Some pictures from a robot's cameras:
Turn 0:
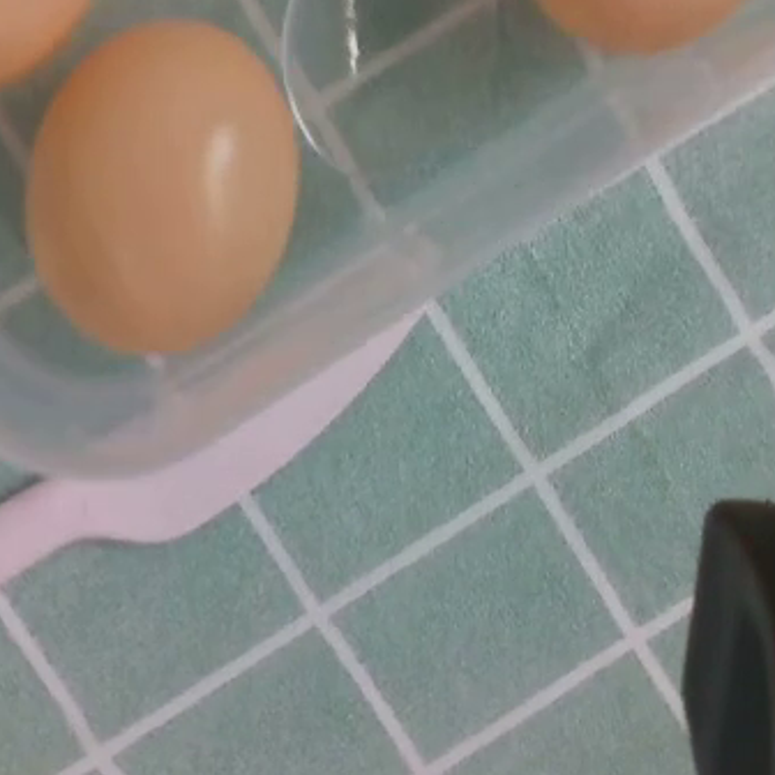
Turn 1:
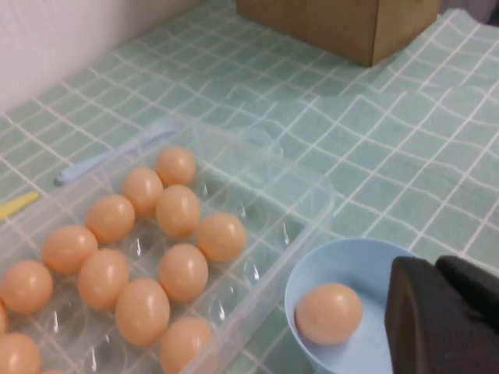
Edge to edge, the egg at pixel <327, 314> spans 45 mm.
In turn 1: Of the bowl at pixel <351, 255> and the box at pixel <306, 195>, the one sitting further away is the box.
